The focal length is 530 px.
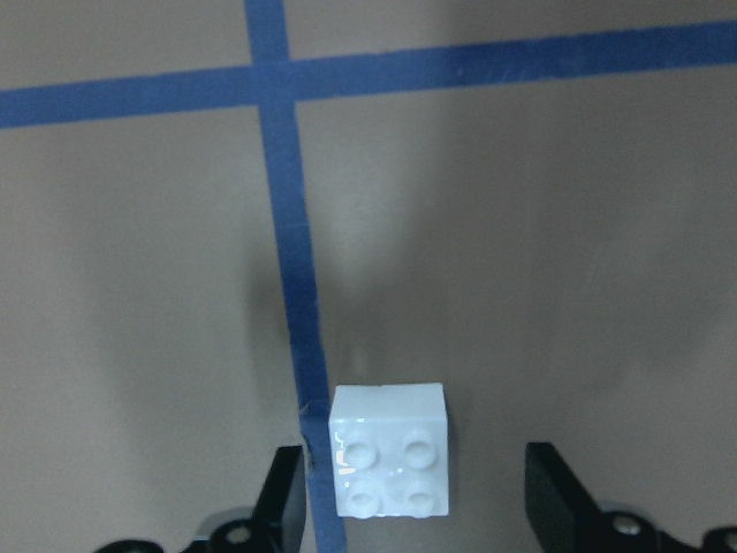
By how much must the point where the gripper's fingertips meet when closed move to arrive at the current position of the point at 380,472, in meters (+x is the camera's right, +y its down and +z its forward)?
(-0.010, -0.002, -0.008)

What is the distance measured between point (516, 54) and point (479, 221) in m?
0.04

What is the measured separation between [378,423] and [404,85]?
9.1cm

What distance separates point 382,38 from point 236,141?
1.87 inches

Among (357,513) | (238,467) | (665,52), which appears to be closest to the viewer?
(665,52)

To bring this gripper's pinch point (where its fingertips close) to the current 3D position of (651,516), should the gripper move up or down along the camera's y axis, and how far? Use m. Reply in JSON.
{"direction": "down", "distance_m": 0.019}

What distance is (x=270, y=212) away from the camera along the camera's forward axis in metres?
0.15

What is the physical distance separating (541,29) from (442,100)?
0.096 feet

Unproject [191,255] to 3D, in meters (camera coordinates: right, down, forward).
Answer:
(-0.053, -0.007, 0.157)

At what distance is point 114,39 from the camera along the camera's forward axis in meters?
0.14

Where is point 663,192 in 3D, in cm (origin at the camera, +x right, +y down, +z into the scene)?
(7.7, -2.3, 14.1)

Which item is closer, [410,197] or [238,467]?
[410,197]

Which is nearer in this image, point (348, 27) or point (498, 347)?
point (348, 27)

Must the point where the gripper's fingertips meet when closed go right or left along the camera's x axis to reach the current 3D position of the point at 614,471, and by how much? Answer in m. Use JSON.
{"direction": "right", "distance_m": 0.063}

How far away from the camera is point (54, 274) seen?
163 millimetres

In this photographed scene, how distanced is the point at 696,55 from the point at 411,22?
7.1cm

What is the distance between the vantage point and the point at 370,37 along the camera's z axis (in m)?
0.14

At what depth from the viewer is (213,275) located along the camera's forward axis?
15.8 centimetres

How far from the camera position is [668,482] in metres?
0.17

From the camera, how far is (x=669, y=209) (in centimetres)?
14.2

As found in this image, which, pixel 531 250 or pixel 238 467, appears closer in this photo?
pixel 531 250

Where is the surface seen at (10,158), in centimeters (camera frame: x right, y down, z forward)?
(-10.4, -3.5, 15.3)

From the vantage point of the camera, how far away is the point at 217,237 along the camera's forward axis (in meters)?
0.15

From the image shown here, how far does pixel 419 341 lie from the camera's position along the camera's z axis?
159 mm

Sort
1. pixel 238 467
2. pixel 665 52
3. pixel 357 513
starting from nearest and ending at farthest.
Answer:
pixel 665 52, pixel 357 513, pixel 238 467

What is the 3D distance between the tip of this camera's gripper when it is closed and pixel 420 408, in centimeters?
2.2

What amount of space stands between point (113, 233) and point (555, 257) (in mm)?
127
